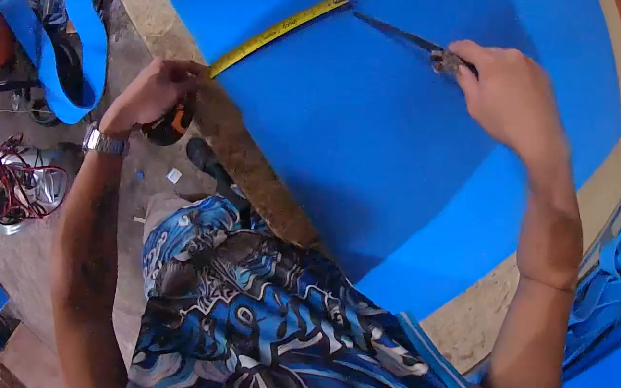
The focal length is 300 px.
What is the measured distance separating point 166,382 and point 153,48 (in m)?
0.391

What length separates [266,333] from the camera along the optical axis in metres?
0.238

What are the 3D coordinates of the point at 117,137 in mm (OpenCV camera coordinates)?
(-203, -58, 256)

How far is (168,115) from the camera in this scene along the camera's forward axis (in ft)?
0.986

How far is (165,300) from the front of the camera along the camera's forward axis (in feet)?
0.995

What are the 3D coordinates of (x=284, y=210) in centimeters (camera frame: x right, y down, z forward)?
(-3.8, 2.5, 43.2)

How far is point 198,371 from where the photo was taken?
190 millimetres

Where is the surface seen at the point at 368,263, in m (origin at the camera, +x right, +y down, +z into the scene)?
(0.093, 0.113, 0.466)

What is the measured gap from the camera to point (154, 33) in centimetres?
32.7

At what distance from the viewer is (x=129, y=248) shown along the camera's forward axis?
4.345 feet

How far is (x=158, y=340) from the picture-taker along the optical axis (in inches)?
8.71

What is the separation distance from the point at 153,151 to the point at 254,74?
1.054 m

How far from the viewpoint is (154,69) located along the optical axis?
0.926 ft

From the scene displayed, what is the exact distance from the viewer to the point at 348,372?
19.7 centimetres

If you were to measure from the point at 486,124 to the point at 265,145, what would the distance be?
0.273 metres

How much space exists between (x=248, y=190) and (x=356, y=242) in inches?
7.23
